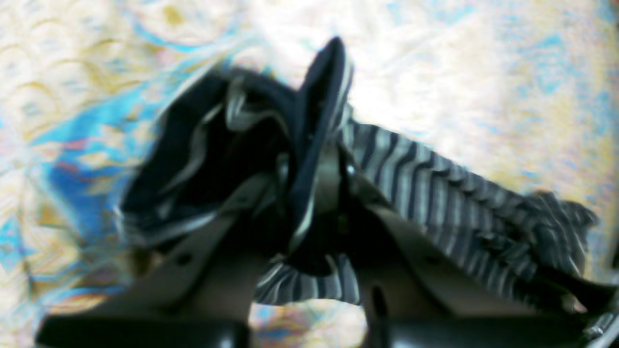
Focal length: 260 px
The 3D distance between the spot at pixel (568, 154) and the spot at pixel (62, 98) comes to 0.66 m.
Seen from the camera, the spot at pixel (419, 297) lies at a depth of 0.06 m.
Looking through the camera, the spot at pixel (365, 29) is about 0.25 m away.
